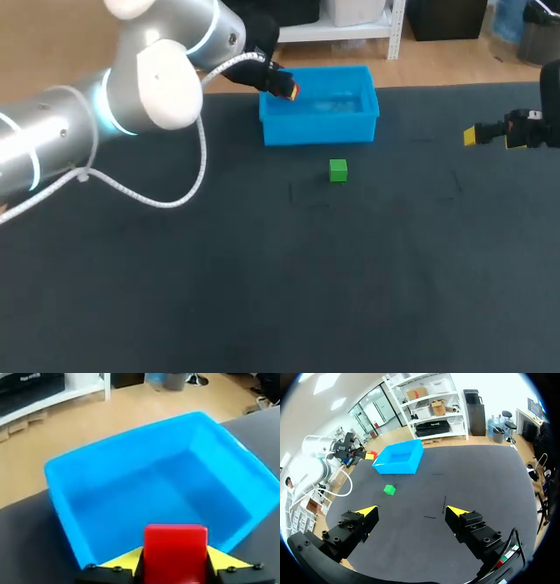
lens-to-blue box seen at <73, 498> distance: 245 mm
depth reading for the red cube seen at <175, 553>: 97 mm
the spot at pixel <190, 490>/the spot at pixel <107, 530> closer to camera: the spot at pixel <107, 530>
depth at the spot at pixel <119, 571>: 86 mm
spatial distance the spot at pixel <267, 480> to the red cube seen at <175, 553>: 179 mm
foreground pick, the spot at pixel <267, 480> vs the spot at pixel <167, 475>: the spot at pixel <267, 480>
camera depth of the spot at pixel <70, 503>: 243 mm
